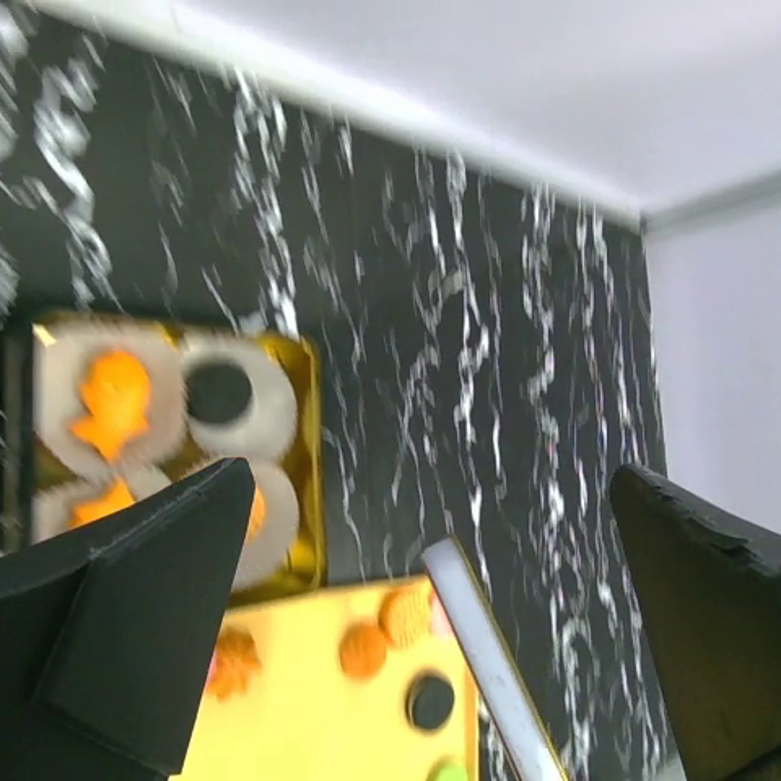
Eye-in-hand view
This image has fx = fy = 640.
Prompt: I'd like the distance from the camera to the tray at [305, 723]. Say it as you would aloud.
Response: Forty-five centimetres.

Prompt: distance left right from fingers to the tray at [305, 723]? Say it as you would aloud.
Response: Left: nine centimetres.

